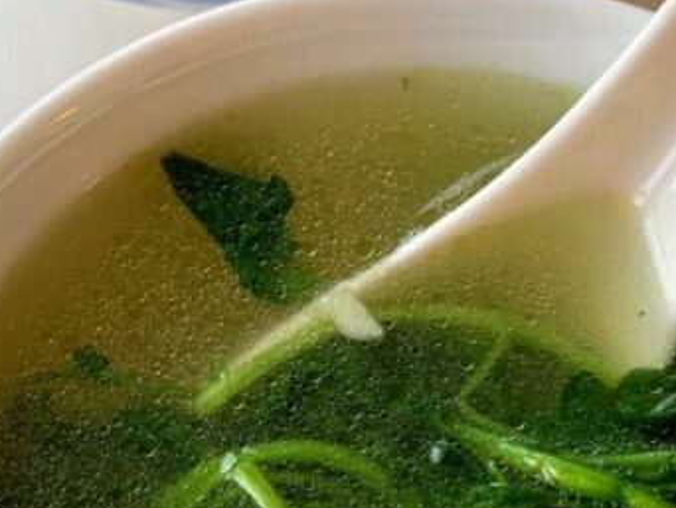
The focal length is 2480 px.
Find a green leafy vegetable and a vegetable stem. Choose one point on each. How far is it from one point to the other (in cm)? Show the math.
Green leafy vegetable: at (246, 226), depth ~ 24.8 cm
Vegetable stem: at (321, 329), depth ~ 24.5 cm
Offset across the image ~ 1.3 cm
Depth offset = 24.8 - 24.5 = 0.3 cm
Total distance = sqrt(offset across the image**2 + depth offset**2) = sqrt(1.3**2 + 0.3**2) = 1.3 cm
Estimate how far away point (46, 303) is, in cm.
24.2
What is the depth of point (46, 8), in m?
0.27
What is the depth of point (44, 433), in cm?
24.0
